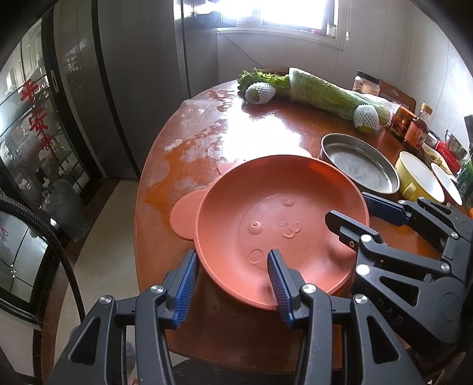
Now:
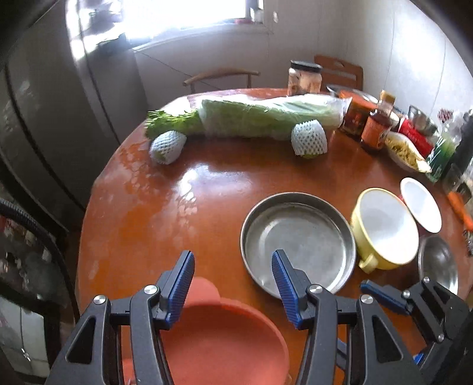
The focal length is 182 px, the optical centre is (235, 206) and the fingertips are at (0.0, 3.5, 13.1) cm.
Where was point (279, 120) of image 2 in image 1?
[347, 99]
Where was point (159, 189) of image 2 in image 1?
[248, 115]
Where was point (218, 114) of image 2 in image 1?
[303, 83]
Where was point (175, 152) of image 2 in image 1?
[266, 96]
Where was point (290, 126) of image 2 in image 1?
[353, 108]
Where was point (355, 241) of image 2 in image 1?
[398, 177]
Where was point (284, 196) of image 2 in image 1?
[349, 139]
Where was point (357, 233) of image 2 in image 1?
[400, 171]
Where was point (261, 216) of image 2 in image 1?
[332, 145]
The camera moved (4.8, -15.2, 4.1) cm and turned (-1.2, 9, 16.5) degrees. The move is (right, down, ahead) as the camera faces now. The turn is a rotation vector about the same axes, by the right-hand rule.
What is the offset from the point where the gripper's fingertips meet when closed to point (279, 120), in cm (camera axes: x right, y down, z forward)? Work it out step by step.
Same point in image 1: (347, 99)
Lens distortion: too large to triangulate
Depth: about 28.1 cm
Right of the camera: about 7.7 cm
Down from the camera: about -14.9 cm
Offset = (right, down, depth) - fingertips = (7.7, -14.9, 28.1) - (0.0, 3.5, 13.1) = (7.7, -18.4, 15.0) cm
If I closed now, would that point be between the fingertips? no
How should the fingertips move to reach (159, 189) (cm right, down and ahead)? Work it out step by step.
Same point in image 1: (248, 115)
Lens distortion: too large to triangulate
Depth: about 27.3 cm
Right of the camera: about -12.1 cm
Down from the camera: about -2.8 cm
Offset = (right, down, depth) - fingertips = (-12.1, -2.8, 27.3) - (0.0, 3.5, 13.1) = (-12.1, -6.3, 14.2) cm
If I closed now, would that point be between the fingertips? no
